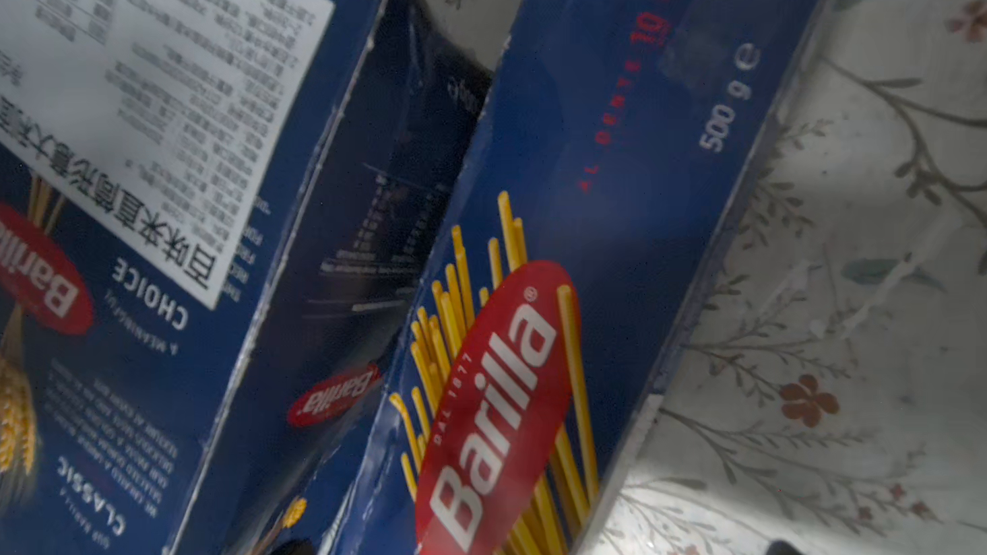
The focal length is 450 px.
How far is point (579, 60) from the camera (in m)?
0.11
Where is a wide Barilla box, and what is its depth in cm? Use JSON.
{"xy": [648, 68], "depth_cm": 10.4}
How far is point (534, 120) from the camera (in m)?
0.11
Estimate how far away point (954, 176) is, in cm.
11.9
